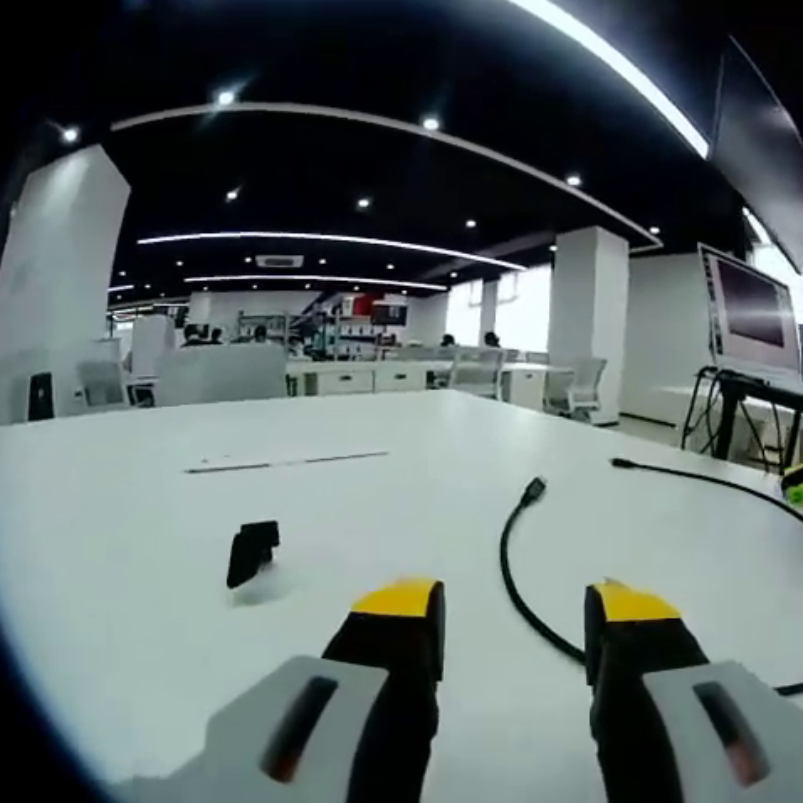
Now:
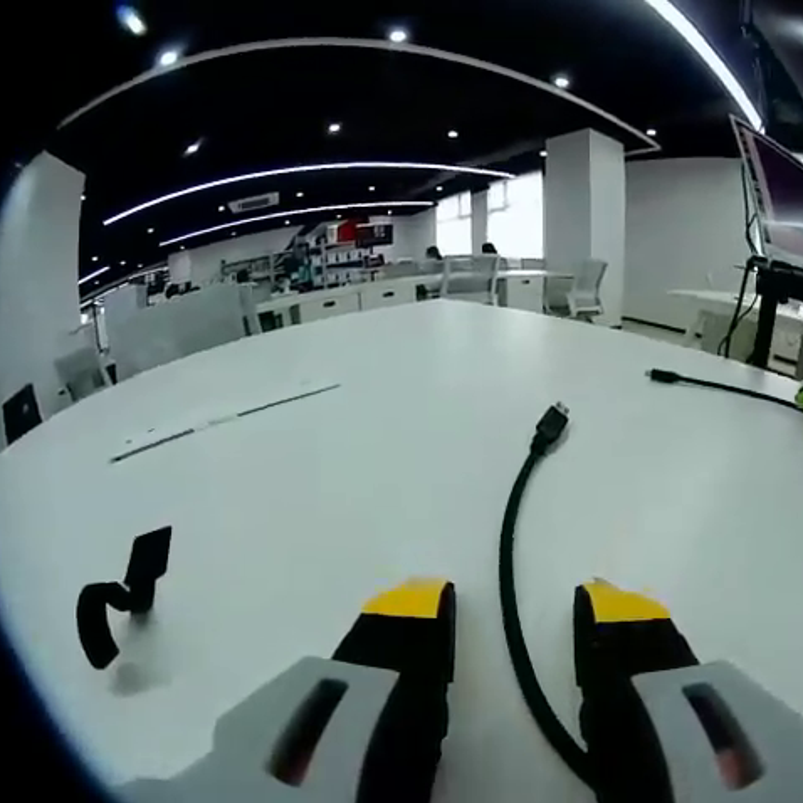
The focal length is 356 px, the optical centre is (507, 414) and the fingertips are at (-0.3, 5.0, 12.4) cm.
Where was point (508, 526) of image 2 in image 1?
[503, 552]
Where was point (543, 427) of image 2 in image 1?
[530, 489]
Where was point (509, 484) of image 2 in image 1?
[503, 524]
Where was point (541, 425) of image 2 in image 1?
[529, 488]
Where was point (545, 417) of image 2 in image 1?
[531, 483]
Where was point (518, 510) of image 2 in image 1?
[508, 542]
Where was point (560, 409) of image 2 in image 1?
[541, 479]
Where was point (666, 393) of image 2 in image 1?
[625, 476]
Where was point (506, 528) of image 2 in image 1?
[502, 553]
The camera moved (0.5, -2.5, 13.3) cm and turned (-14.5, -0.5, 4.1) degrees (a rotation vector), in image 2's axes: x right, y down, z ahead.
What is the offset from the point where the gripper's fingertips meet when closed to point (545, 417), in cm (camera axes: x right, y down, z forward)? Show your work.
Match in image 1: (531, 483)
Lens distortion: too large to triangulate
Depth ≈ 23.1 cm
Right of the camera = (x − centre x) × depth / focal length = (545 − 507) × 23.1 / 356 = 2.5 cm
Down from the camera = (y − centre y) × depth / focal length = (417 − 414) × 23.1 / 356 = 0.2 cm
Offset = (right, down, depth) − fingertips = (2.5, 0.2, 23.1) − (-0.3, 5.0, 12.4) = (2.8, -4.8, 10.7) cm
Between the fingers? no
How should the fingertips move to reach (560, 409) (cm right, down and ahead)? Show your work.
Match in image 1: (541, 479)
Lens distortion: too large to triangulate
Depth ≈ 24.8 cm
Right of the camera = (x − centre x) × depth / focal length = (560 − 507) × 24.8 / 356 = 3.7 cm
Down from the camera = (y − centre y) × depth / focal length = (409 − 414) × 24.8 / 356 = -0.3 cm
Offset = (right, down, depth) − fingertips = (3.7, -0.3, 24.8) − (-0.3, 5.0, 12.4) = (4.0, -5.3, 12.4) cm
Between the fingers? no
